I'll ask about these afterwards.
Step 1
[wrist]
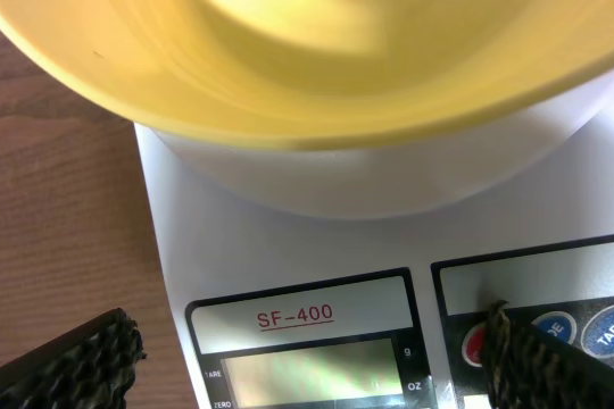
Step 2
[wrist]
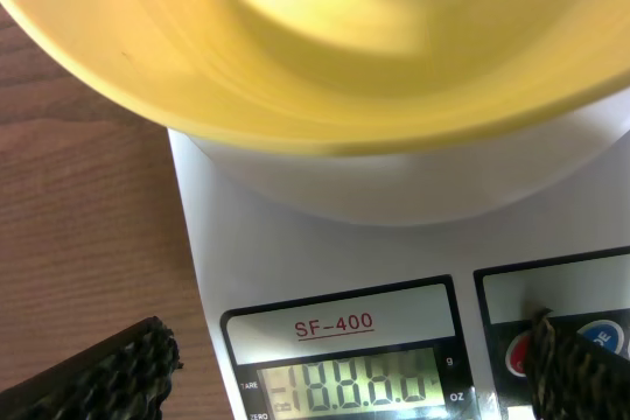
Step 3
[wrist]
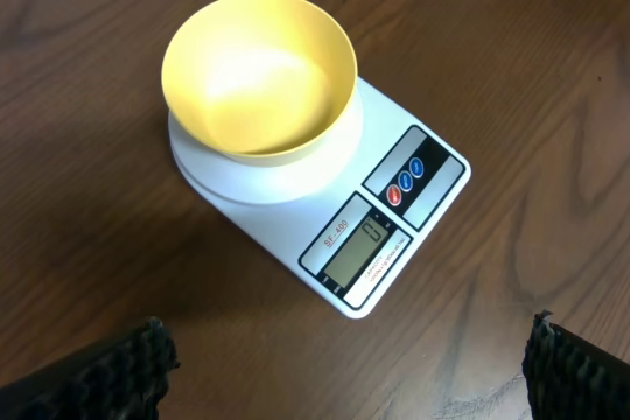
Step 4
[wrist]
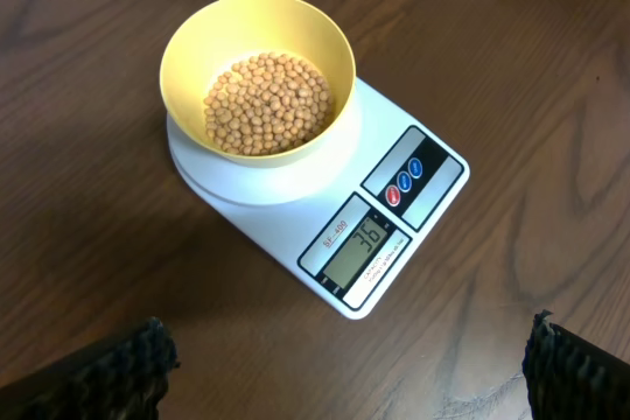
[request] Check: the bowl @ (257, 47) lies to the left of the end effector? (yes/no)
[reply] Yes
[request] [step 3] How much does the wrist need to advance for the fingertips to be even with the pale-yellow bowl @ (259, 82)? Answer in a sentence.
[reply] Along the gripper's pointing direction, the pale-yellow bowl @ (259, 82) lies ahead of the fingertips by 223 mm.
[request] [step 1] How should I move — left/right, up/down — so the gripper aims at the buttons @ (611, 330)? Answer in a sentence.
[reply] To point right at the buttons @ (611, 330), I need to shift 76 mm to the right and 4 mm up.
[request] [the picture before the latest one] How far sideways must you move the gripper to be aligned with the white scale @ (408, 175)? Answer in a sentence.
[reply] I need to move sideways to line up with the white scale @ (408, 175), and the move is 43 mm to the right.
